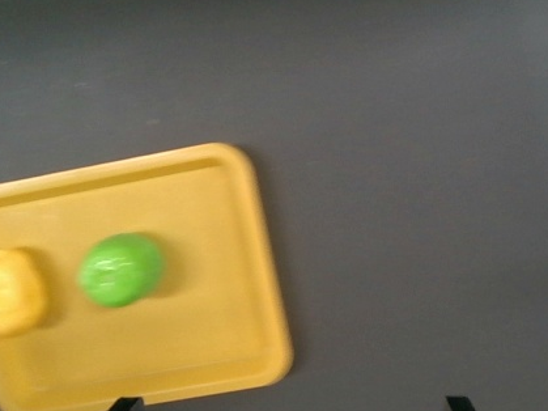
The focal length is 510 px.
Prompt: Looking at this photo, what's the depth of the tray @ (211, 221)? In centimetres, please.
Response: 54.7cm

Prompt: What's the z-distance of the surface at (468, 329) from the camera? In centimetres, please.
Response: 53.9cm

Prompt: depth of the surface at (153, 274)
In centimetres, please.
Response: 53.4cm

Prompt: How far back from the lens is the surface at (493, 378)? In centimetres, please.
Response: 54.3cm

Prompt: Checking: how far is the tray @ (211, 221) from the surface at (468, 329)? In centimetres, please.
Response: 30.7cm

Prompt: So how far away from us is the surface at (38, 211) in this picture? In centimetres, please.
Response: 56.2cm

